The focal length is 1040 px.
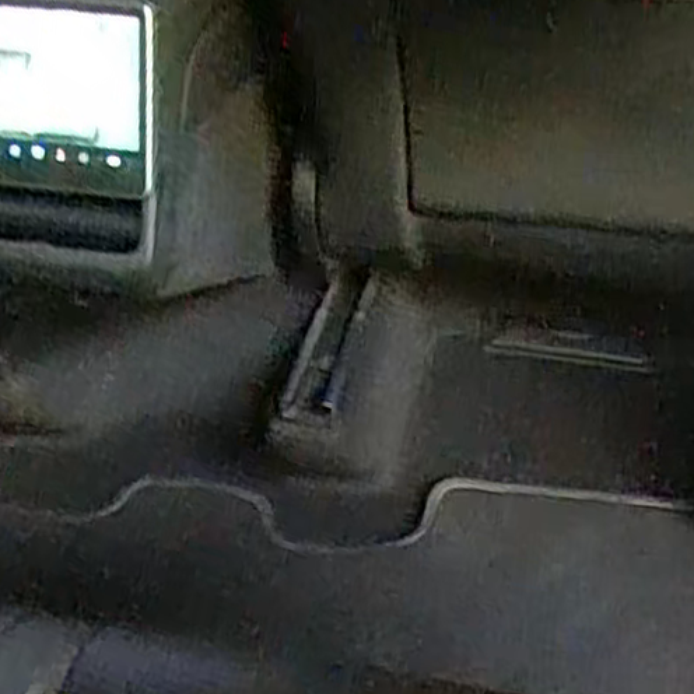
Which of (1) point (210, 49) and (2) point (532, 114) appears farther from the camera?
(1) point (210, 49)

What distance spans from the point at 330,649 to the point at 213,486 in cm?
19.5

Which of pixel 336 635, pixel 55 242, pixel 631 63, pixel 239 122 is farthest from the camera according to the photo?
pixel 336 635

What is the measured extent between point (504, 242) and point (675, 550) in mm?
317

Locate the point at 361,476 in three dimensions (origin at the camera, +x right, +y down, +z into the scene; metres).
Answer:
(0.014, 0.122, 0.982)

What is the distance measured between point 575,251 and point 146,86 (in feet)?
1.212

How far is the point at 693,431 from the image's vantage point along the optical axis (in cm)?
101.3

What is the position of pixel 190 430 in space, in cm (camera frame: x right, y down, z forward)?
(-14.4, 7.7, 97.6)

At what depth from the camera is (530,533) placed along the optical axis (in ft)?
3.144

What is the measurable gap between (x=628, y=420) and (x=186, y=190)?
1.630 feet

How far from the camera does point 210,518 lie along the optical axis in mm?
1032

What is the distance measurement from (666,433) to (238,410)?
0.419 meters

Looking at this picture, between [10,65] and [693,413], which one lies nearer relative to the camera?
[10,65]

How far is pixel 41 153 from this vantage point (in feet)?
2.305

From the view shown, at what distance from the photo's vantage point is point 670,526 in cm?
91.6

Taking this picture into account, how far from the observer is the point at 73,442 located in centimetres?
100.6

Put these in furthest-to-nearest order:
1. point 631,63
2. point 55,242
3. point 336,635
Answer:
point 336,635
point 55,242
point 631,63

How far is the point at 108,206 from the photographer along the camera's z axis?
71.4 centimetres

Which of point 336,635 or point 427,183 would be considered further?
point 336,635

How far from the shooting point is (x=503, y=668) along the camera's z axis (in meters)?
0.859

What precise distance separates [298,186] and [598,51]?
29.9cm

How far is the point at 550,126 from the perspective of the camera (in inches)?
27.70

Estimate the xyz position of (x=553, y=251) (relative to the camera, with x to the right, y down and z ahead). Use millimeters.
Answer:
(169, -78, 849)
